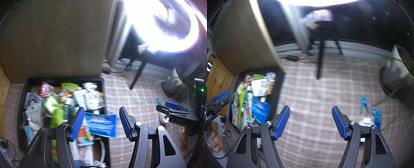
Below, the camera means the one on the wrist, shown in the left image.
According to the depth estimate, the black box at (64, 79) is 269 mm from the camera.
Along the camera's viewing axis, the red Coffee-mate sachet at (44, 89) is 249 mm out.
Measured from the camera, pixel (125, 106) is 305 mm away.
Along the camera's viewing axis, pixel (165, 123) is 279 mm out.
